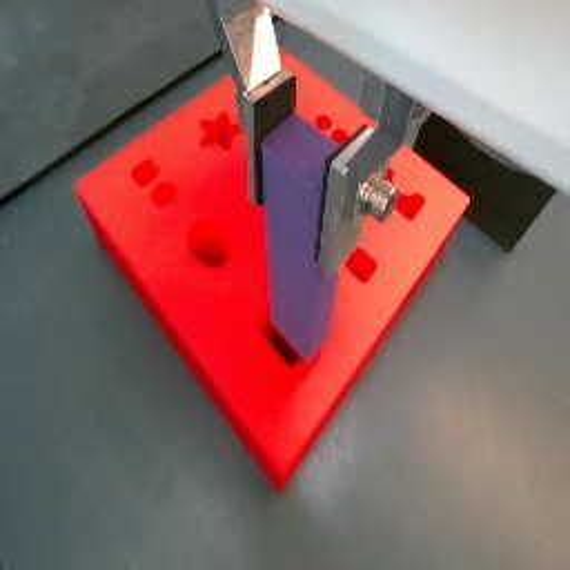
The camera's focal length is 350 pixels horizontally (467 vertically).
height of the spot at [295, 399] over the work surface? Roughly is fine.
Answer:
about 5 centimeters
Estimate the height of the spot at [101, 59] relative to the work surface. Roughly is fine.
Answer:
about 4 centimeters
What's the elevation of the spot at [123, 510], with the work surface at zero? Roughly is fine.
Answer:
about 0 centimeters
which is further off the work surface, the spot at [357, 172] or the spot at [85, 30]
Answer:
the spot at [357, 172]
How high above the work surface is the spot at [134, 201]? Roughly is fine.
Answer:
about 5 centimeters
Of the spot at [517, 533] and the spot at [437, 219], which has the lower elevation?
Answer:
the spot at [517, 533]
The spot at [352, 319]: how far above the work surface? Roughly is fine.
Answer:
about 5 centimeters
